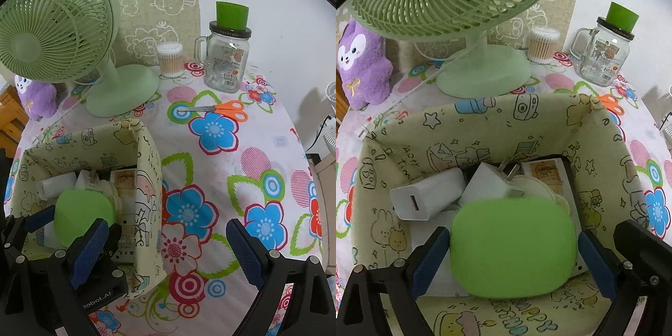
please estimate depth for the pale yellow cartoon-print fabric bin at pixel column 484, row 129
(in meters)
about 0.121 meters

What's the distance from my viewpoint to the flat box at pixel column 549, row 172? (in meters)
about 0.159 meters

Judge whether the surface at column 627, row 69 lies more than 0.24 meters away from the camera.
yes

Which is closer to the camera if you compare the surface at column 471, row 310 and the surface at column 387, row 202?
the surface at column 471, row 310

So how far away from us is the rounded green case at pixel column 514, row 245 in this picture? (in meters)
about 0.098 meters

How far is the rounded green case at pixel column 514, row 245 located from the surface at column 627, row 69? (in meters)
about 0.611 meters

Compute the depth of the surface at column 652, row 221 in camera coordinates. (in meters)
about 0.161 meters

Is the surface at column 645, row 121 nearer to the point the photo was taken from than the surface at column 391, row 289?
no

